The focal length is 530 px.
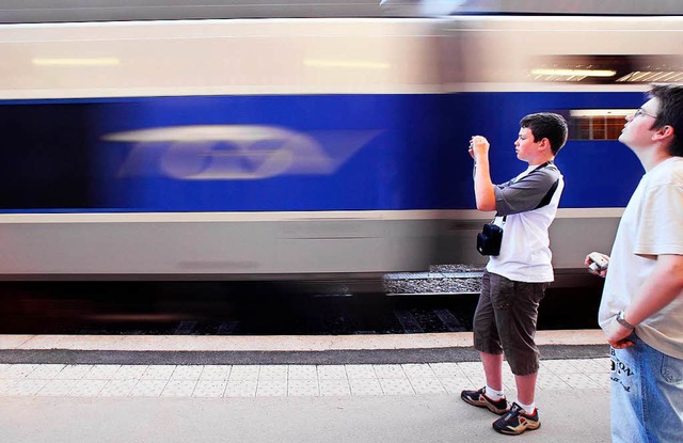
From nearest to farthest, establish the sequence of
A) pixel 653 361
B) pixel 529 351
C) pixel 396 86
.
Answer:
pixel 653 361
pixel 529 351
pixel 396 86

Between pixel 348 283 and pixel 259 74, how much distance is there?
2.10m

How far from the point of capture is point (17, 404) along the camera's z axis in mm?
3178

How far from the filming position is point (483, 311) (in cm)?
304

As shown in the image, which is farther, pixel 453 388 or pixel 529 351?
pixel 453 388

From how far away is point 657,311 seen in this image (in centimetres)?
172

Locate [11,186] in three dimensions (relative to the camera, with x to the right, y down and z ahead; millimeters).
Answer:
(-3061, -326, 4875)

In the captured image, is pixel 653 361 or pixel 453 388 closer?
pixel 653 361

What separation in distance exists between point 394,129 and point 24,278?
3720mm

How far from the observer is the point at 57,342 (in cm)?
430

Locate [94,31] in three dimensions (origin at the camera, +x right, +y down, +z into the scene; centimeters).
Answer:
(-224, -172, 477)

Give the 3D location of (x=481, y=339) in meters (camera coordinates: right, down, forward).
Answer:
(0.82, 0.69, 3.07)

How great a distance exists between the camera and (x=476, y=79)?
15.9 feet

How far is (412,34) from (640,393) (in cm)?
377

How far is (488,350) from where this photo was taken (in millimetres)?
3051

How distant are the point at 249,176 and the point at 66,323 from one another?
2.54 meters

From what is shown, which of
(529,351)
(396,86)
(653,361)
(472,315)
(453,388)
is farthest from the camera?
(472,315)

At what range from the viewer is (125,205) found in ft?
15.8

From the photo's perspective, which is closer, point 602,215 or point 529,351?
point 529,351

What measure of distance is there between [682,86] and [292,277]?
11.9 feet

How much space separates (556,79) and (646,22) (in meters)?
1.02

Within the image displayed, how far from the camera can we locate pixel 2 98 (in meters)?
4.82

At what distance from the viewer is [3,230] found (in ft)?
15.9
